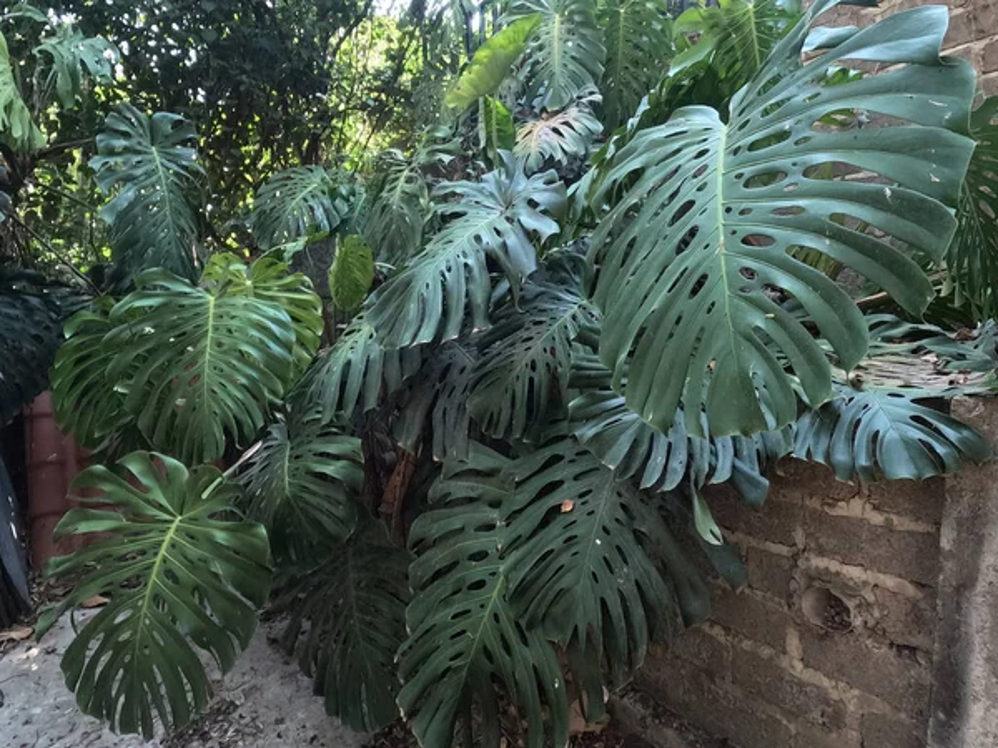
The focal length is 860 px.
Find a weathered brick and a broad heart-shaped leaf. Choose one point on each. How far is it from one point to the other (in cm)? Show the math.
Weathered brick: pixel (874, 546), depth ≈ 158.8 cm
Broad heart-shaped leaf: pixel (158, 589), depth ≈ 165.8 cm
Difference across the image ≈ 134.9 cm
Depth difference = 165.8 − 158.8 = 7.0 cm
Distance = √(difference across the image² + depth difference²) = √(134.9² + 7.0²) = 135.1 cm
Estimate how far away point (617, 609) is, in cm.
152.6
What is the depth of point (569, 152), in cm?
224.1
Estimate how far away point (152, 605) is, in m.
1.65
